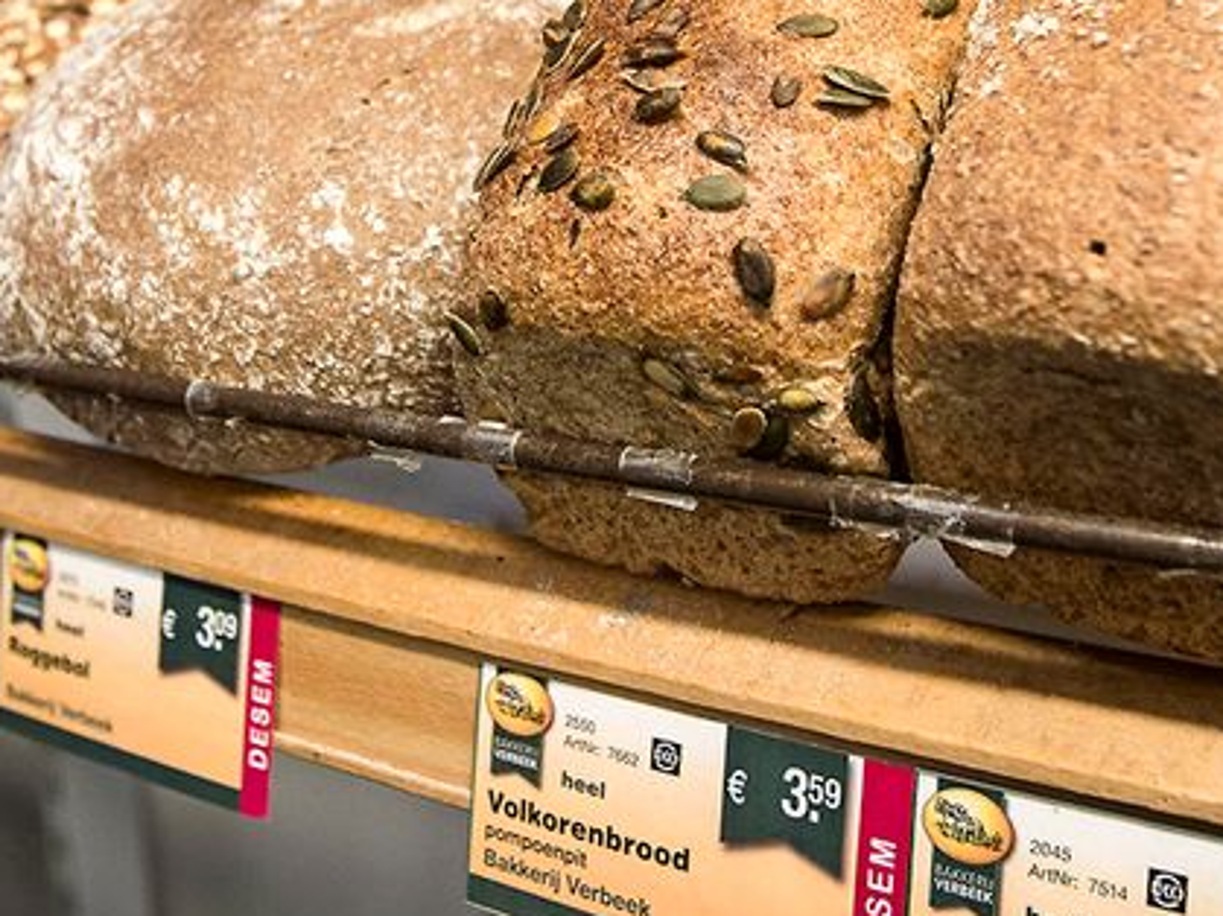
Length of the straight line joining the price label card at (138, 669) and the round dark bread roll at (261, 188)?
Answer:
15.0 cm.
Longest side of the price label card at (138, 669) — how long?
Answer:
9.1 cm.
